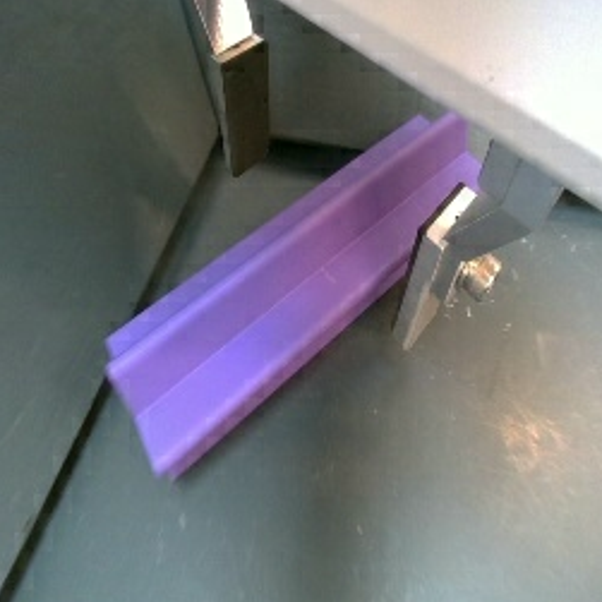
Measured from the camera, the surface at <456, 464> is 12.9cm away.
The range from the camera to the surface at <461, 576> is 11.4cm.
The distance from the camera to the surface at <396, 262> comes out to 13.8cm.
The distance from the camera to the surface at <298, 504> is 12.5cm.
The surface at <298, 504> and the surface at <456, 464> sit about 5.6cm from each other.
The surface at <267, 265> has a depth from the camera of 12.6cm.
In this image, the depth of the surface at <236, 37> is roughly 12.8cm.
